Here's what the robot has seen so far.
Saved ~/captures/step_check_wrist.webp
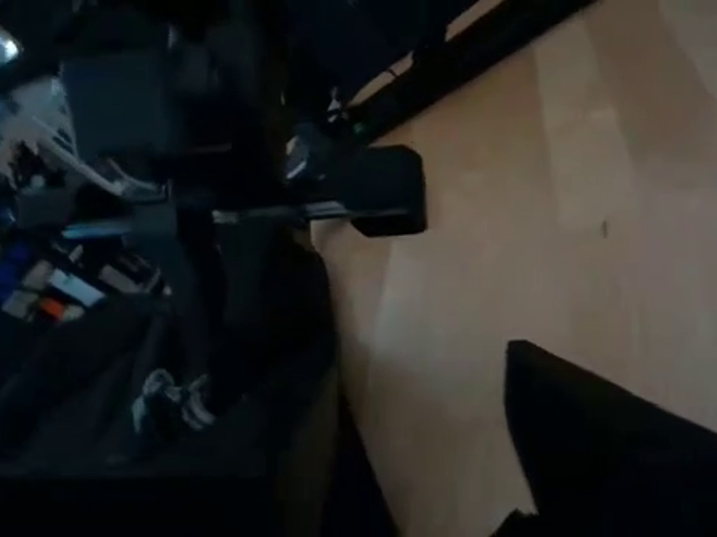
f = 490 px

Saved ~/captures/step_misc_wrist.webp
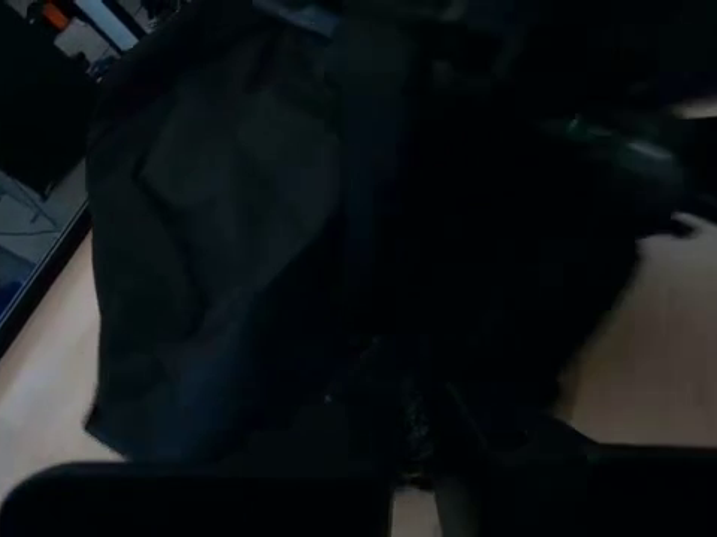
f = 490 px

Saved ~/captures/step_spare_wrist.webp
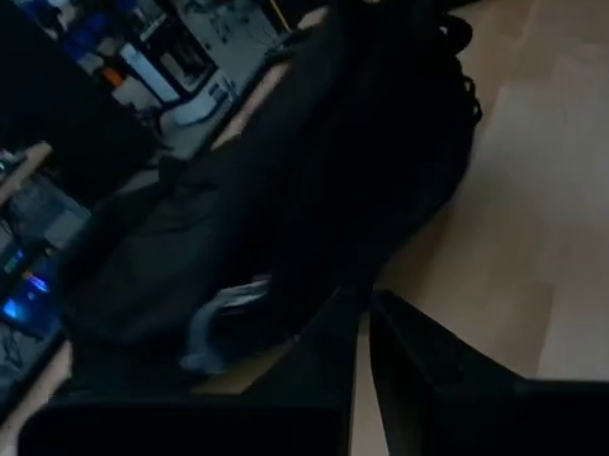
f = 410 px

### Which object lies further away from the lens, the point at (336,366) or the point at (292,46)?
The point at (292,46) is further.

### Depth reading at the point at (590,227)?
Maybe 27.0 centimeters.

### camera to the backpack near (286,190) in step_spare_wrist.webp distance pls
Looks like 25.2 centimeters.

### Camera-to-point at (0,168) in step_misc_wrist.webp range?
It's about 265.9 centimeters away.

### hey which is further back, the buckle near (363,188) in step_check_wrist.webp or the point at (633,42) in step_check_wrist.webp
The more distant is the point at (633,42) in step_check_wrist.webp.

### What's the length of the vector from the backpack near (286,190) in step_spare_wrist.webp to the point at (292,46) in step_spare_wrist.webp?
61.0 centimeters

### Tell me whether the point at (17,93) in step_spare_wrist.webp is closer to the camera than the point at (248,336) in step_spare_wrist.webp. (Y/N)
N.

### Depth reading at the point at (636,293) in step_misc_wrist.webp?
It's about 23.6 centimeters away.

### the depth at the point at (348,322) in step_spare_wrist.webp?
I'd say 8.2 centimeters.

